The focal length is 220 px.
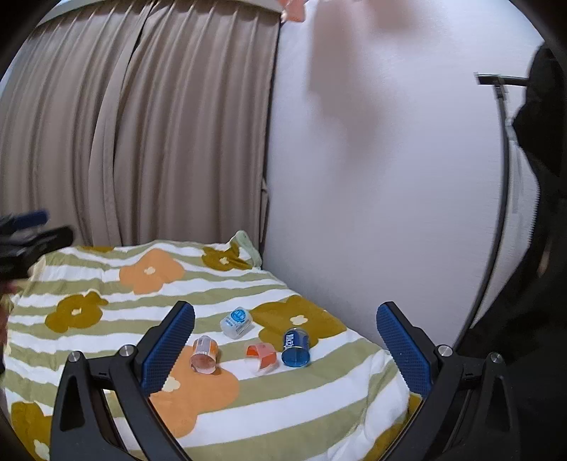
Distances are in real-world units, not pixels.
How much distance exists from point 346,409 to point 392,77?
0.89m

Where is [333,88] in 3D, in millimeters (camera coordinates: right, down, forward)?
(195, -604, 723)

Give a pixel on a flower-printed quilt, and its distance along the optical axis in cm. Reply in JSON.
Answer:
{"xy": [247, 418], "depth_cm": 27.8}

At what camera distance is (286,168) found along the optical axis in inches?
42.27

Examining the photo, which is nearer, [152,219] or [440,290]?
[440,290]

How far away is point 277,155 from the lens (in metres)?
1.12

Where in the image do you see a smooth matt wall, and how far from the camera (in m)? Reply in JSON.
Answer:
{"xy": [389, 177], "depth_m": 0.615}

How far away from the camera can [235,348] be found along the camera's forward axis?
459 millimetres

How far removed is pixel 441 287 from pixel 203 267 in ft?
2.78

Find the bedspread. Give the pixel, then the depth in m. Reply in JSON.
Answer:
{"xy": [319, 386], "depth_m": 0.361}

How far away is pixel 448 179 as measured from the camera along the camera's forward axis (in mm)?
453

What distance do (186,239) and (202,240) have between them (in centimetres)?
9.6

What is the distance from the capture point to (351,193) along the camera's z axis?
2.487ft

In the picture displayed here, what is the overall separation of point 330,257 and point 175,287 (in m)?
0.61

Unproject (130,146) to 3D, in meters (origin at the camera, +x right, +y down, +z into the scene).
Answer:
(-0.810, -0.478, 0.866)

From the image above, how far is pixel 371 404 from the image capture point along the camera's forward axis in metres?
0.30

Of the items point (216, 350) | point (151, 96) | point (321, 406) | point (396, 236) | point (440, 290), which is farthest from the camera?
point (151, 96)

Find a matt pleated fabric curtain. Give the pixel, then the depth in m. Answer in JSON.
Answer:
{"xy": [141, 142], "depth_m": 0.929}

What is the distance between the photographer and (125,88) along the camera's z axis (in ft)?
2.40

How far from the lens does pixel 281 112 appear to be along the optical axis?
1041 millimetres

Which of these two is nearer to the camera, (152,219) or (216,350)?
(216,350)
